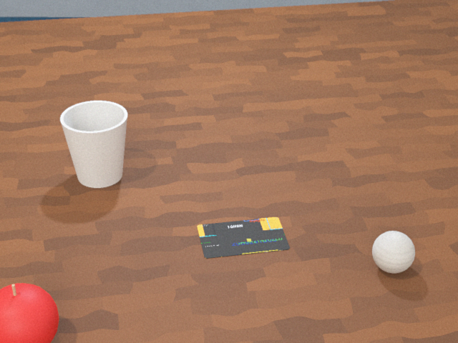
Under 15 inches from the camera, the card @ column 242, row 237?
a) Yes b) No
-> b
Camera distance of the surface at column 109, row 122?
a) 46.0 inches b) 32.8 inches c) 23.3 inches
-> b
Depth estimate for the ball @ column 393, row 251, please.
a) 26.7 inches b) 52.1 inches
-> a
What is the true 3D distance from the surface at column 137, row 139 to the surface at column 109, row 122?
a) 6.2 inches b) 3.1 inches
-> b
How far is the cup @ column 97, row 146 from me, looking through this camera?
a) 81.8 inches b) 30.7 inches c) 133.4 inches d) 50.1 inches
-> b
Camera-to-surface at column 433, row 56 range?
a) 44.1 inches b) 24.4 inches
-> a
The surface at column 406, row 306 is how far from the cup @ column 97, row 146?
a) 8.1 inches b) 13.9 inches
-> b
